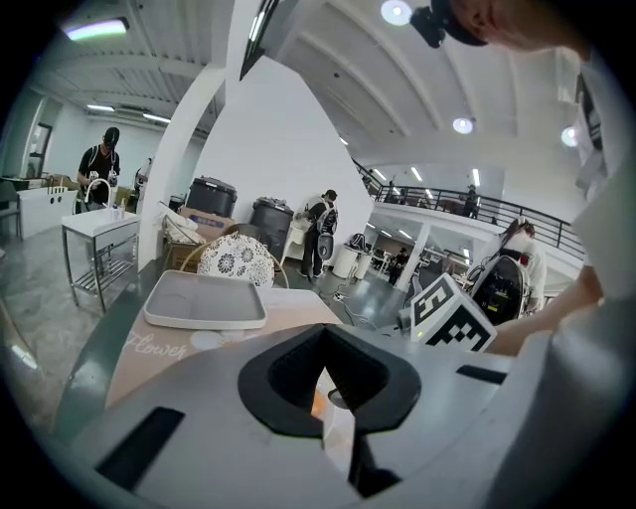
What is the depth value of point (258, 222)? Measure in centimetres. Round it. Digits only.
189
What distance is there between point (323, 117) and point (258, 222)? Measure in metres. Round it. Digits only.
2.52
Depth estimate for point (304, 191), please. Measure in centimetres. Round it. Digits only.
274
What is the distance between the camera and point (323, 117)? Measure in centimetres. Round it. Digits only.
242
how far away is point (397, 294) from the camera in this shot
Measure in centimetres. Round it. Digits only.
392
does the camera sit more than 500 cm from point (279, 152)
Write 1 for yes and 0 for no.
0
